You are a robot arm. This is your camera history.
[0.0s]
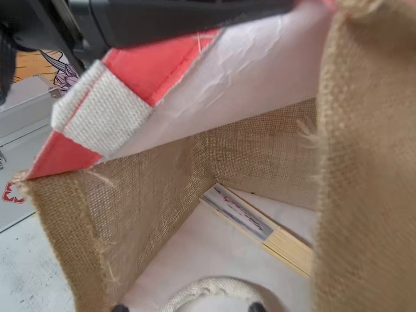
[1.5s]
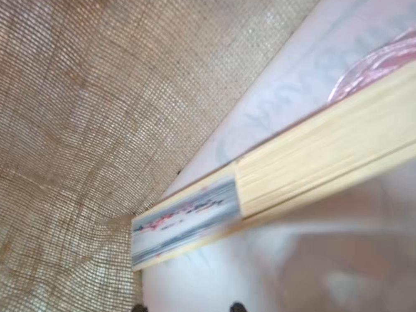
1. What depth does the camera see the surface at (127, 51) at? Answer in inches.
It's about 4.9 inches away.
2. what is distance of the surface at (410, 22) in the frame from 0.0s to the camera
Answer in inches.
Around 3.5 inches.
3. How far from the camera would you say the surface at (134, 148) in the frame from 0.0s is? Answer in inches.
5.8 inches, roughly.
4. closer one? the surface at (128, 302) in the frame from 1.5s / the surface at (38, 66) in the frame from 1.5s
The nearer one is the surface at (38, 66) in the frame from 1.5s.
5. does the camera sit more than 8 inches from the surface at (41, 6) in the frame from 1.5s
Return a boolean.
False
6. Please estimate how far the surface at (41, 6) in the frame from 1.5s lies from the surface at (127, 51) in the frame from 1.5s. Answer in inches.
1.4 inches
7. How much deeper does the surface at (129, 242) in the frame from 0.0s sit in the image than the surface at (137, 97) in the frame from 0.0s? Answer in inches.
That's about 4.4 inches.
